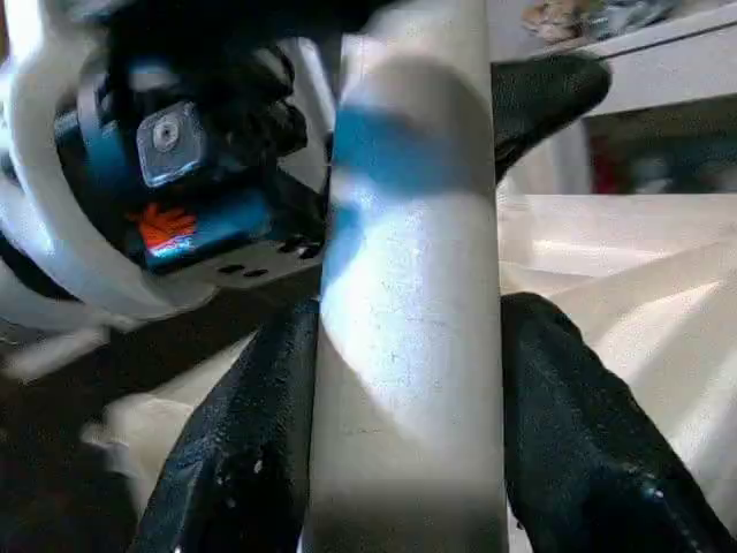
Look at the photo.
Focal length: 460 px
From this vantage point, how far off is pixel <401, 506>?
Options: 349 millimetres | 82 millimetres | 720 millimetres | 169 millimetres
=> 82 millimetres
